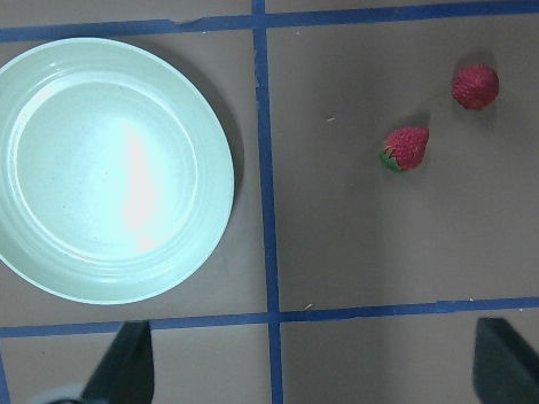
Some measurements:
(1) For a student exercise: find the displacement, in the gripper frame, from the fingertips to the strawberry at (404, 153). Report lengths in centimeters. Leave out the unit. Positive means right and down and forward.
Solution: 7.8, -2.4, 24.5
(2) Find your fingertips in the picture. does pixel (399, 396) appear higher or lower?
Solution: lower
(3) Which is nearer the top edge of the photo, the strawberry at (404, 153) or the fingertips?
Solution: the strawberry at (404, 153)
